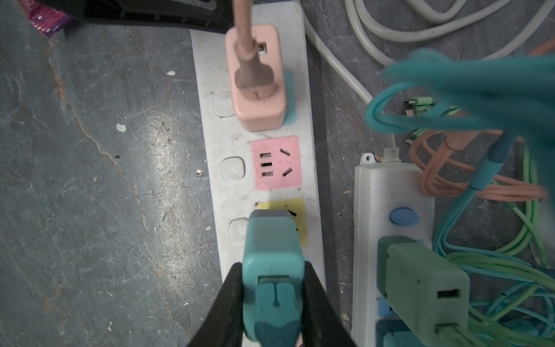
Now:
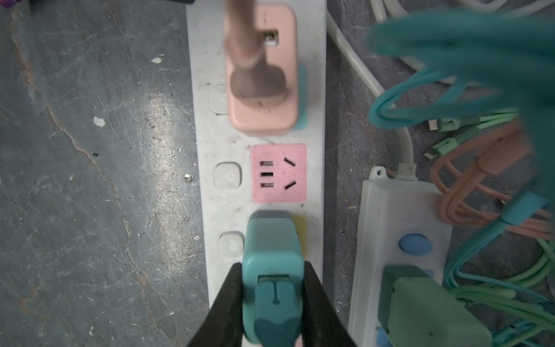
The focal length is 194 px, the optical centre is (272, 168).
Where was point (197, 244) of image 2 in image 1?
[209, 234]
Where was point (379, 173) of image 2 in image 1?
[368, 158]
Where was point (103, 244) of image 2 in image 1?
[122, 239]
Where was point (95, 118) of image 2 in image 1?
[118, 125]
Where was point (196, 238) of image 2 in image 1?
[208, 228]
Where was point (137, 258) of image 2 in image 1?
[154, 251]
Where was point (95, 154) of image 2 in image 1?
[117, 157]
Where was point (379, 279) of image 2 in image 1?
[375, 251]
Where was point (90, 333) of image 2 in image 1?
[109, 329]
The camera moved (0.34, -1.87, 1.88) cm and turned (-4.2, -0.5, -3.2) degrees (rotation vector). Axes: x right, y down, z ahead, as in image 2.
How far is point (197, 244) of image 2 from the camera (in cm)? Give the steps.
In image 1: (209, 234)
Lens distortion: small
Without the rotation = (209, 234) rotated by (4.2, 0.5, 3.2) degrees = (209, 215)
Shift in y = 215 - 244 = -29 px
Pixels from centre = 215 - 168 = 47 px
Depth = (focal length · move down - pixels from centre · move ahead) / shift = (194 · (-1.87) - 47 · 1.88) / (-29) = (-362.78 - 88.36) / (-29) = -451.14 / (-29) = 15.6 cm
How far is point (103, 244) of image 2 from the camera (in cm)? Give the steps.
In image 1: (122, 239)
Lens distortion: small
Without the rotation = (122, 239) rotated by (4.2, 0.5, 3.2) degrees = (125, 215)
Shift in y = 215 - 244 = -29 px
Pixels from centre = 215 - 168 = 47 px
Depth = (focal length · move down - pixels from centre · move ahead) / shift = (194 · (-1.87) - 47 · 1.88) / (-29) = (-362.78 - 88.36) / (-29) = -451.14 / (-29) = 15.6 cm
